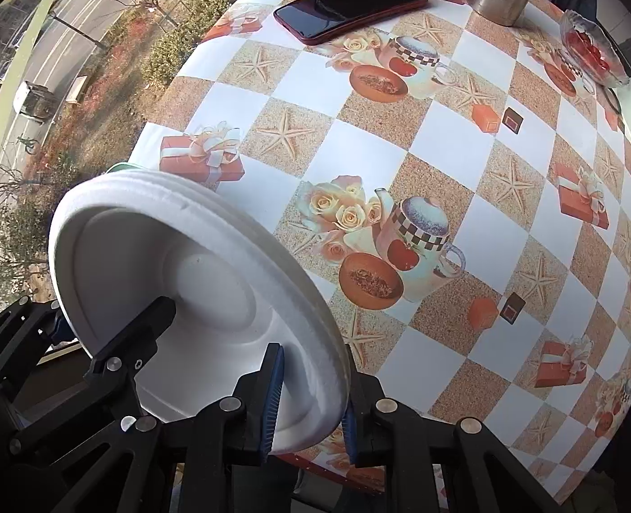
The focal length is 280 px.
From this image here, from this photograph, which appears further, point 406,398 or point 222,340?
point 406,398

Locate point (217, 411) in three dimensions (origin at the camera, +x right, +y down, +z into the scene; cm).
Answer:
(-2.8, 4.4, 6.7)

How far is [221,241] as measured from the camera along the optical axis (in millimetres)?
71

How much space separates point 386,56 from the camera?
0.225 metres

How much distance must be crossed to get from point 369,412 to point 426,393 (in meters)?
0.200

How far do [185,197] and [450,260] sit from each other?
218 mm

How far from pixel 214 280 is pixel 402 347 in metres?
0.175

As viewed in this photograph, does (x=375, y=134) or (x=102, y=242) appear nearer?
(x=102, y=242)

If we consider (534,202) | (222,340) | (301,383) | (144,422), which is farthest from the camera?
(534,202)

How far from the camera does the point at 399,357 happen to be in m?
0.233

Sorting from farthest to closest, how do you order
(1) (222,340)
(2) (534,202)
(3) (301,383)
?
(2) (534,202), (1) (222,340), (3) (301,383)

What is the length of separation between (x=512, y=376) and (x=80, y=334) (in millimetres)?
366

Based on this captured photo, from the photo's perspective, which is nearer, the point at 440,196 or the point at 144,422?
the point at 144,422

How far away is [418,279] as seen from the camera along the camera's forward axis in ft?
0.748

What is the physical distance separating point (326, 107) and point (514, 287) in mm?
245

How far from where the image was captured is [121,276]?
0.128m

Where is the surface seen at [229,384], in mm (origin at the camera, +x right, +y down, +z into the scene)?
(-50, 74, 143)

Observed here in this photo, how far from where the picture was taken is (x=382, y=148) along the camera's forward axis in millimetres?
230

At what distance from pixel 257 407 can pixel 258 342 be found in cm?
7.5

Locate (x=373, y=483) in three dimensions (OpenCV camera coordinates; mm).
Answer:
(71, 263, 239)

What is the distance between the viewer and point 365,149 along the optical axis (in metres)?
0.232

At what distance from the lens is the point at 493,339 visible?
21.8 cm

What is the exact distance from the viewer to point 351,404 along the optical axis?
78 millimetres
